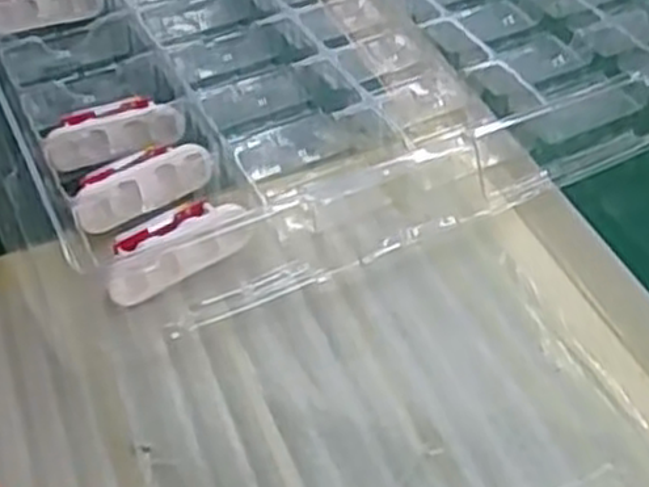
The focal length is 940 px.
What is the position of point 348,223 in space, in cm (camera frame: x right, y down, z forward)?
(1.0, -0.9, 41.0)

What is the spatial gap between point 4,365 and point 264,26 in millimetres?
222

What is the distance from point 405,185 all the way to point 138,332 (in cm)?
13.2

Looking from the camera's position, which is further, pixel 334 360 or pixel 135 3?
pixel 135 3

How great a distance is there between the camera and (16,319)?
387 millimetres

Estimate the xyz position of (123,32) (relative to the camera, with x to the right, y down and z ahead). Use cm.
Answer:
(-10.9, -11.4, 50.4)

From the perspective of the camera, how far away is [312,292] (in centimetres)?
38.4

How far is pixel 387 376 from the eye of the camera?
1.172 feet

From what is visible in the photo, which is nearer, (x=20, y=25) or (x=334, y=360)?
(x=334, y=360)

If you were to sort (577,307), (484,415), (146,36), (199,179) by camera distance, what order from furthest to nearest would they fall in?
(146,36) > (199,179) > (577,307) > (484,415)

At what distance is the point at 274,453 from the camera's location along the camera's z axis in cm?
33.7

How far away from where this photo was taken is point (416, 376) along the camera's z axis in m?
0.355

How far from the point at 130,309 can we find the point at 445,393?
128 mm

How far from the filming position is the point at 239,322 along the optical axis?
37.5 cm

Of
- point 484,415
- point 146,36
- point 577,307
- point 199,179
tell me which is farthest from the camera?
point 146,36

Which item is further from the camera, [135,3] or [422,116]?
[135,3]

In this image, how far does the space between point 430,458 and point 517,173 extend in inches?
6.12

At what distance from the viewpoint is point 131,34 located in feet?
1.657

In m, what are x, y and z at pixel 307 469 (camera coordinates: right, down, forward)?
(-0.006, 0.076, 0.333)

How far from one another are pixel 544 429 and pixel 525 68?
20.4cm

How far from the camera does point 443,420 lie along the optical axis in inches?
13.44

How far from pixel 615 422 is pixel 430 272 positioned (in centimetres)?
9.5

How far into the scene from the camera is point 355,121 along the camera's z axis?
1.466 feet
